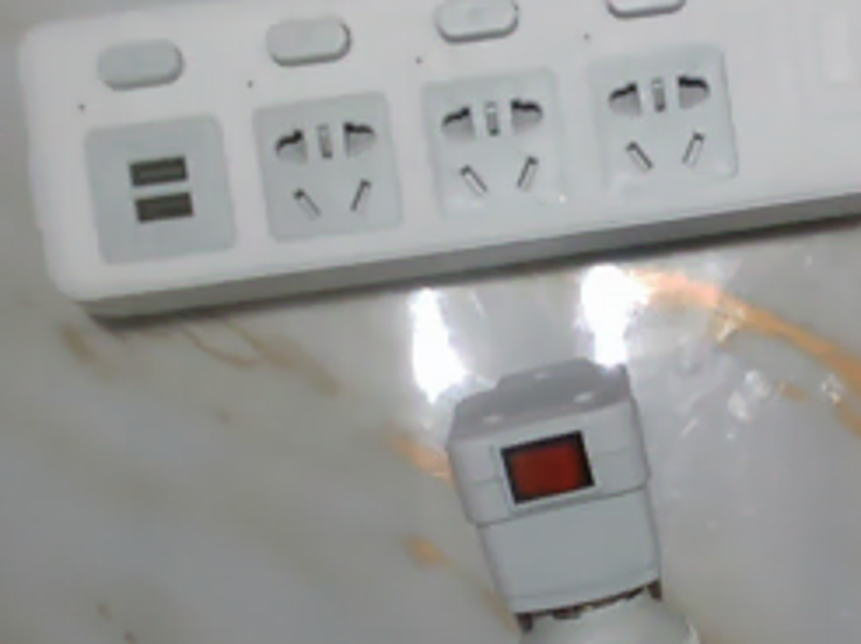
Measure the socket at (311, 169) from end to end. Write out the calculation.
Real size ≈ 3.3 cm
Endpoints: (260, 177), (396, 158)
Size in the image = √((396 - 260)² + (177 - 158)²) = 137 px
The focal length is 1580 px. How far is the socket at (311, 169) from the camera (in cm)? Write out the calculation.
Depth = focal length · real size / size in the image = 1580 · 3.3 / 137 = 38.1 cm
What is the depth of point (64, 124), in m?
0.388
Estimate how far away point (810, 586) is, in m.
0.426
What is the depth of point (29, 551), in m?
0.425
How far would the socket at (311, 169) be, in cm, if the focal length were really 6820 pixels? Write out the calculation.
Depth = focal length · real size / size in the image = 6820 · 3.3 / 137 = 164.3 cm
